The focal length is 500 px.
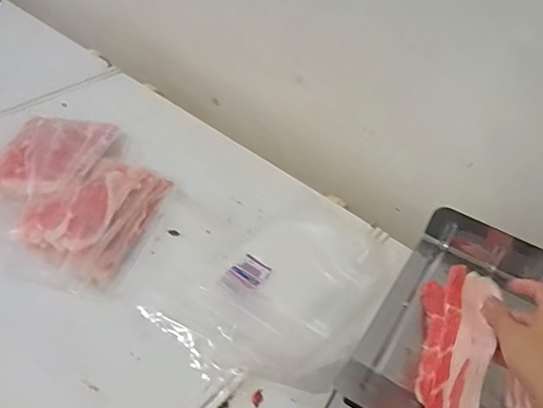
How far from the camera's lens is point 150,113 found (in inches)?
43.95

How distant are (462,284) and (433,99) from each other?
0.41 metres

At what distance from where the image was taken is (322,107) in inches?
38.09

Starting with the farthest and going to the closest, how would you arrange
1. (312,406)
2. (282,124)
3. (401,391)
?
(282,124) > (312,406) > (401,391)

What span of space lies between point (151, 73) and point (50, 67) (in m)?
0.58

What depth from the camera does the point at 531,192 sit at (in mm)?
795

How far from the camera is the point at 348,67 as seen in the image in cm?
91.4

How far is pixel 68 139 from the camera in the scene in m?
0.92

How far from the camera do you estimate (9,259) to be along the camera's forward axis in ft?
2.56

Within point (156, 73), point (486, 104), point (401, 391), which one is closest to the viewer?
point (401, 391)

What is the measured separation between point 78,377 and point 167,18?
3.044 ft

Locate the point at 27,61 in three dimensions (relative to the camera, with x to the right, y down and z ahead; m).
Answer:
(-0.822, -0.480, 1.698)

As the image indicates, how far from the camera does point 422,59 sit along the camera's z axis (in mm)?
849

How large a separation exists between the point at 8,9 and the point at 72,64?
0.35 meters

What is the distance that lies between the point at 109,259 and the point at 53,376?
185 millimetres

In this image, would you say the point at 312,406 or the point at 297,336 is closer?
the point at 312,406

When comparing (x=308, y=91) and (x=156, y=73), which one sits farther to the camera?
(x=156, y=73)

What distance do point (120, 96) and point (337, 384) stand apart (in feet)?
2.72

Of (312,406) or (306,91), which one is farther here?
(306,91)

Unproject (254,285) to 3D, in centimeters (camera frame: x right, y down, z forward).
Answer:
(-2.7, 12.9, 79.7)

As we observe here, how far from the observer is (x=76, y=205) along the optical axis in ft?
2.68

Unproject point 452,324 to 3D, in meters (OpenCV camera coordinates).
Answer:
(0.194, 0.128, 0.538)

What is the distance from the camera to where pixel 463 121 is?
0.84 metres
